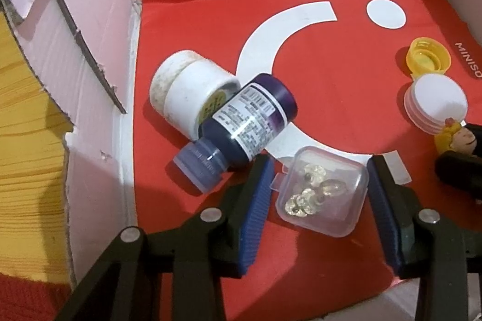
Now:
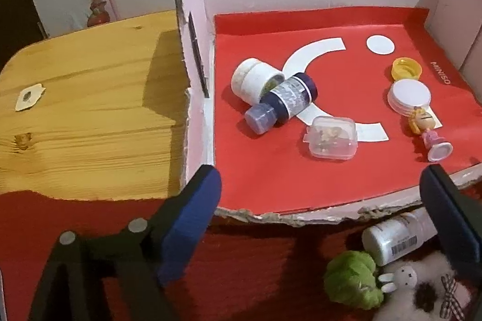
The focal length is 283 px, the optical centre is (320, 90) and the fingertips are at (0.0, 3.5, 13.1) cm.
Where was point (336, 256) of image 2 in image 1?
out of view
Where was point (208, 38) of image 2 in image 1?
[130, 11]
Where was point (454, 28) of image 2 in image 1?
out of view
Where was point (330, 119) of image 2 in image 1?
[320, 152]
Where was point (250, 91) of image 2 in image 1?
[178, 117]
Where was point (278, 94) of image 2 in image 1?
[227, 125]
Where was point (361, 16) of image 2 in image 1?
out of view
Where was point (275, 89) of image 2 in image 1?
[222, 113]
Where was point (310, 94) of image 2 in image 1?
[284, 113]
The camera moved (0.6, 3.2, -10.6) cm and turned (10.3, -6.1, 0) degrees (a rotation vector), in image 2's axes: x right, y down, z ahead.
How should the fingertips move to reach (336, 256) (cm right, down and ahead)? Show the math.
Match in image 1: out of view, so can't triangulate
Depth by eye ≈ 14.7 cm
Right of the camera ≈ 1.0 cm
Down from the camera ≈ 9.9 cm
From the fingertips = (right, down, depth) - fingertips = (1.0, 9.9, 14.7) - (0.0, 3.5, 13.1) = (1.0, 6.4, 1.6) cm
If I closed now, would that point be between the fingertips? no
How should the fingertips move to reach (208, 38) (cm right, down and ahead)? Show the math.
Match in image 1: (130, 11)
Lens distortion: too large to triangulate
Depth by eye ≈ 28.3 cm
Right of the camera ≈ -11.9 cm
Down from the camera ≈ -5.6 cm
From the fingertips = (right, down, depth) - fingertips = (-11.9, -5.6, 28.3) - (0.0, 3.5, 13.1) = (-11.9, -9.1, 15.2) cm
If I closed now, would that point be between the fingertips? no
